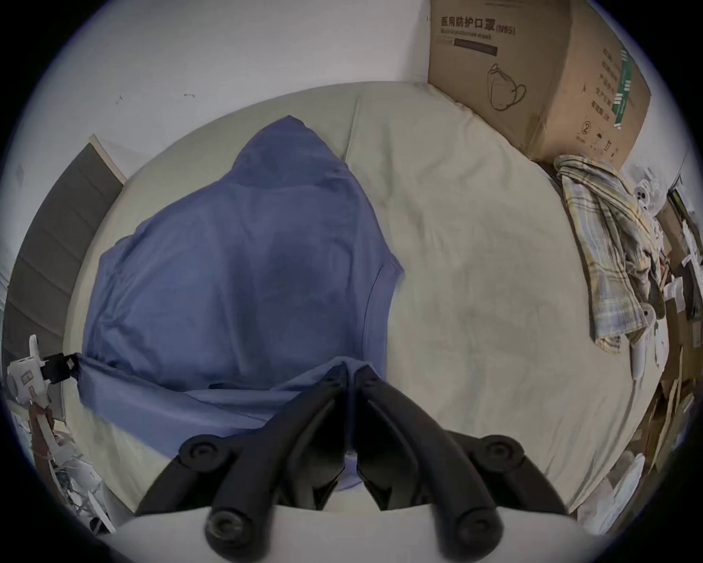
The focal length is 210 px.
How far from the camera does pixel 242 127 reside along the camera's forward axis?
0.409 m

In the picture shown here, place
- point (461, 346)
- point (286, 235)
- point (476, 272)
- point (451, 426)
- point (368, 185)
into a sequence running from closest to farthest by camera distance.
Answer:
point (451, 426), point (461, 346), point (476, 272), point (286, 235), point (368, 185)

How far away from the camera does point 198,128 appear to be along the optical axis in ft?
1.780

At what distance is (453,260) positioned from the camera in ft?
0.607

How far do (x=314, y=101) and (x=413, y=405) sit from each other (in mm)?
671

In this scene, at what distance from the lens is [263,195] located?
0.236 metres

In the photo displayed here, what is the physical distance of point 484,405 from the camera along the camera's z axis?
4.99 inches

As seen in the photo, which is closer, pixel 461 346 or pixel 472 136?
pixel 461 346

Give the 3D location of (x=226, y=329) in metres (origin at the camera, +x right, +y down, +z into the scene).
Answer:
(-0.113, 0.043, 0.163)

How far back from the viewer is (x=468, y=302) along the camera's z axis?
0.167 metres

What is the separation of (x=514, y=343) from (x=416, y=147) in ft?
0.986

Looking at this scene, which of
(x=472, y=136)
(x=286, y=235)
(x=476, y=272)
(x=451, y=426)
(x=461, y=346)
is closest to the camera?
(x=451, y=426)

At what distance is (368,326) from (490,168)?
311mm

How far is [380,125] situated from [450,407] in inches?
16.95

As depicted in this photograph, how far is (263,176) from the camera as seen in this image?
0.247m

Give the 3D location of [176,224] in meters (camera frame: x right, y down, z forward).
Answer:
(-0.262, -0.086, 0.232)

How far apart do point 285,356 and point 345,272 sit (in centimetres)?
8.7

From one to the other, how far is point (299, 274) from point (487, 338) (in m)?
0.178

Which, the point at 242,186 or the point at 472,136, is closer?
the point at 242,186

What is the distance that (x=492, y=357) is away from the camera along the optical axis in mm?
143

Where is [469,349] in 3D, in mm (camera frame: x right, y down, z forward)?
(98, 56, 149)

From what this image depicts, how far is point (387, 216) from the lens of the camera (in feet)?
0.697

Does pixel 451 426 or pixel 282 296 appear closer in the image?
pixel 451 426
